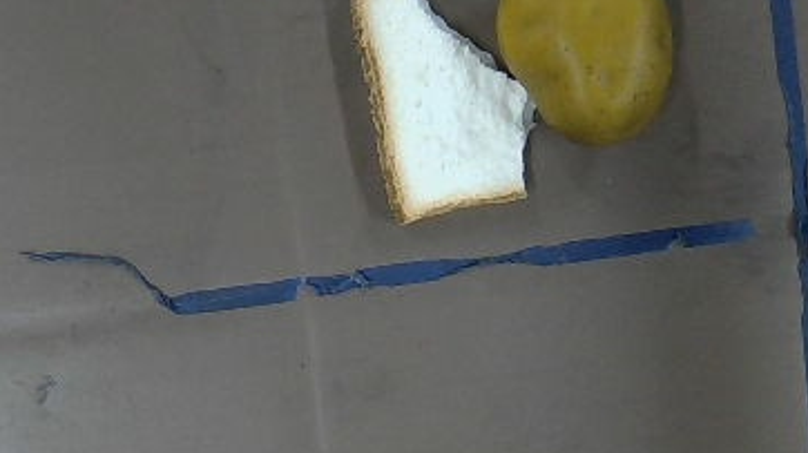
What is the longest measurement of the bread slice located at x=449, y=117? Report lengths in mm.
89
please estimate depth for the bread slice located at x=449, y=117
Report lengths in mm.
454
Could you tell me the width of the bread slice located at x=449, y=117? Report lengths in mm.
60
